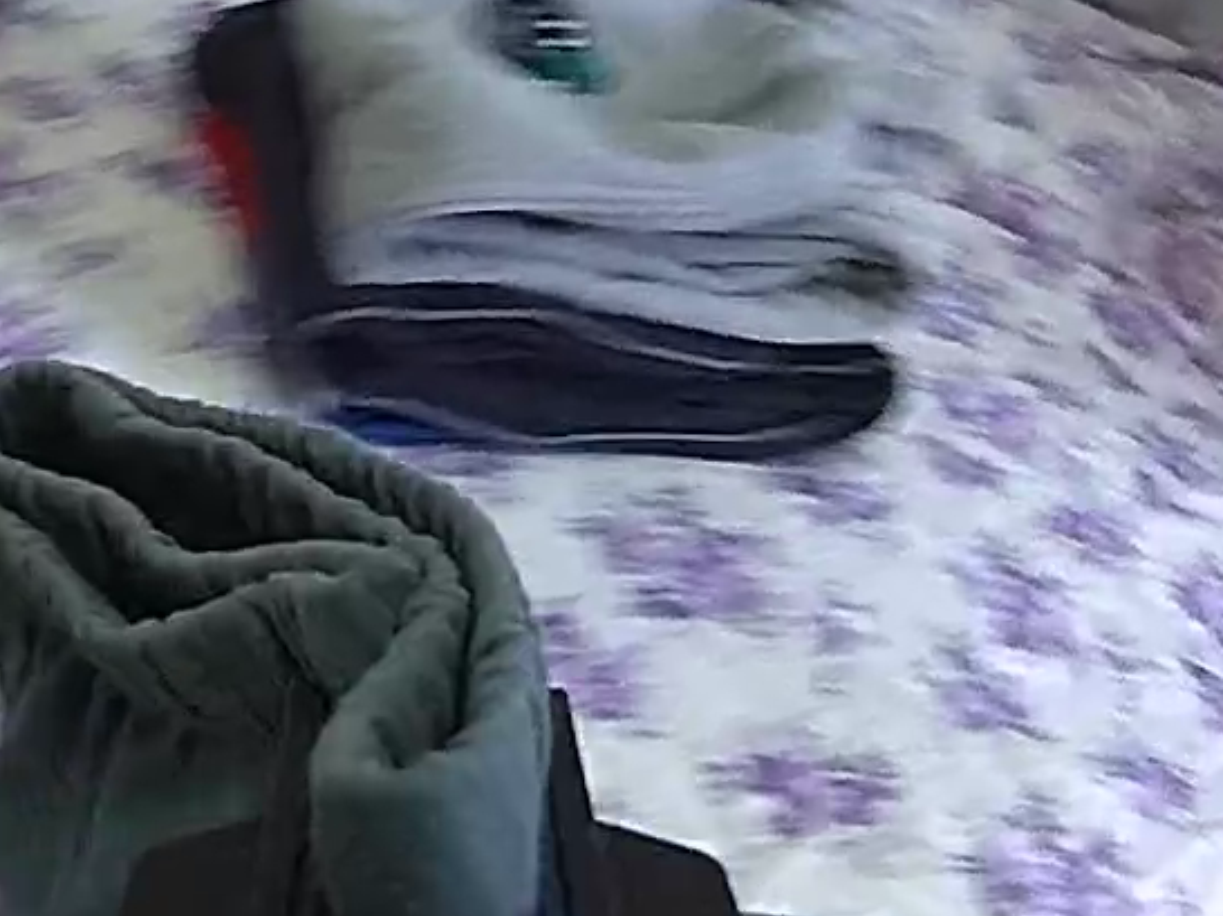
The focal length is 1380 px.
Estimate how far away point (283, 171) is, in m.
0.473
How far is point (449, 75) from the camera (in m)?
0.407
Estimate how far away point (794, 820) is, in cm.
34.9
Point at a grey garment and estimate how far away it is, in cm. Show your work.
Pixel: (708, 189)
Opposite edges: (300, 56), (862, 128)
Size in pixels = √((862 - 300)² + (128 - 56)²) = 567 px
True size ≈ 19.5 cm
Depth = focal length · true size / size in pixels = 1380 · 19.5 / 567 = 47.5 cm
